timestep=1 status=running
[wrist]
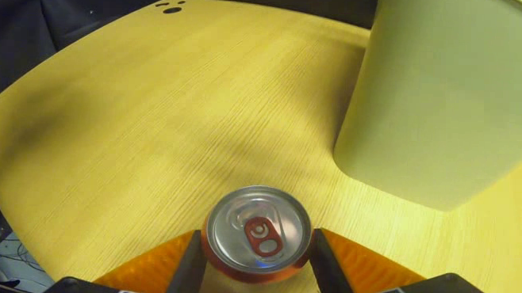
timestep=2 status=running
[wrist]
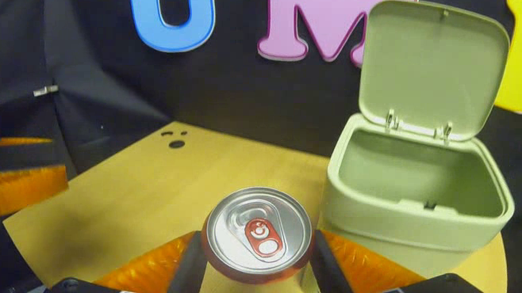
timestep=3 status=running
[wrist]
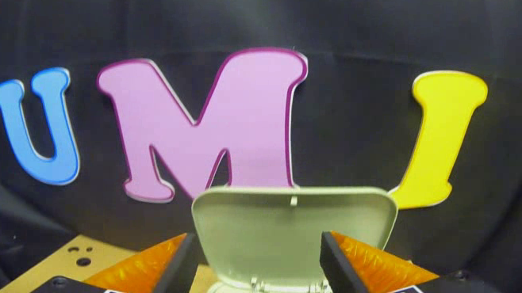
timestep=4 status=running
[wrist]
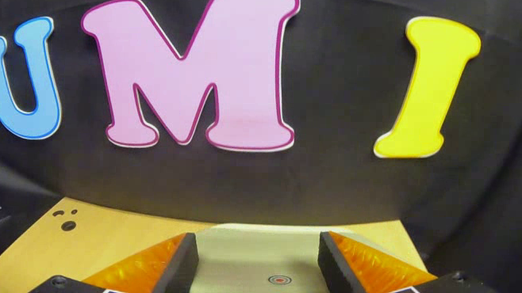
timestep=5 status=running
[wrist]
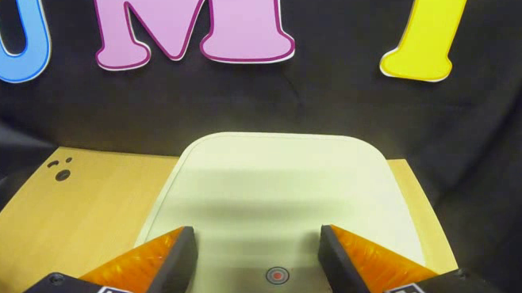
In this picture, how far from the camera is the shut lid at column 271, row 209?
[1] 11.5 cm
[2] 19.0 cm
2
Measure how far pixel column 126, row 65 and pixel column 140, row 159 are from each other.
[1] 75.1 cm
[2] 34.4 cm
2
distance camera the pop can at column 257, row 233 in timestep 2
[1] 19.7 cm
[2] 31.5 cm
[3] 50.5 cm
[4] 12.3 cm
4
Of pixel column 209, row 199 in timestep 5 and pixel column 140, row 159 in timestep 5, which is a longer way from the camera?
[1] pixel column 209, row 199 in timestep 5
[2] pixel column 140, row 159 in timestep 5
2
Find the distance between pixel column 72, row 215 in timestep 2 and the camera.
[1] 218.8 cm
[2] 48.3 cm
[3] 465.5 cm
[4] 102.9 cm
2
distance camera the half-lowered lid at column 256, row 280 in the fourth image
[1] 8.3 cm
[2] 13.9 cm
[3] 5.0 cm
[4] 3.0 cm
2
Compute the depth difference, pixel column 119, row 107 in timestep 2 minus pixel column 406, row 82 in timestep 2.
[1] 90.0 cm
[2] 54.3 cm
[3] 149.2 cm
2
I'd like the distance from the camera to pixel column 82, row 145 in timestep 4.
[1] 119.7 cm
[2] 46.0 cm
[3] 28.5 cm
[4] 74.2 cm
2
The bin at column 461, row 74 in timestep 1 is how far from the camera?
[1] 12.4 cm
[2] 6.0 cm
1
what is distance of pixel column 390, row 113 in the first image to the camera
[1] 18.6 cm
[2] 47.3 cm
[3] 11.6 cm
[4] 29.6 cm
1
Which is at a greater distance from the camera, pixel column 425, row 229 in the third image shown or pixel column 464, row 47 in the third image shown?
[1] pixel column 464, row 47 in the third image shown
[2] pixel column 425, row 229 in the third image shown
2
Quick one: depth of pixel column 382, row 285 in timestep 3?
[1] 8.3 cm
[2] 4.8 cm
1
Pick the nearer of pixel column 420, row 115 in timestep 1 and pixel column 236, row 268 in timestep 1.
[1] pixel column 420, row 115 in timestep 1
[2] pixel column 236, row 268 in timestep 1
2
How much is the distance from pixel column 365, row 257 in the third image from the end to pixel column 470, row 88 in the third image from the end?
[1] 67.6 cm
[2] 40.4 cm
2
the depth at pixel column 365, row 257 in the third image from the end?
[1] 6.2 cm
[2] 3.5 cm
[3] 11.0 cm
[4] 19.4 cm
3
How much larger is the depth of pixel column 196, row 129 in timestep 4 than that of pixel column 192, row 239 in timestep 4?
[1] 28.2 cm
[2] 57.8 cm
1
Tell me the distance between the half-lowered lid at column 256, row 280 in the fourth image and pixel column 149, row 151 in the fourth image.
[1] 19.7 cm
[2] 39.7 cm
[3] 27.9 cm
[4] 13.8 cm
2
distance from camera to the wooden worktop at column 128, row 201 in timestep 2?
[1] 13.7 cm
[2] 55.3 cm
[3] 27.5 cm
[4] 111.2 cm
2
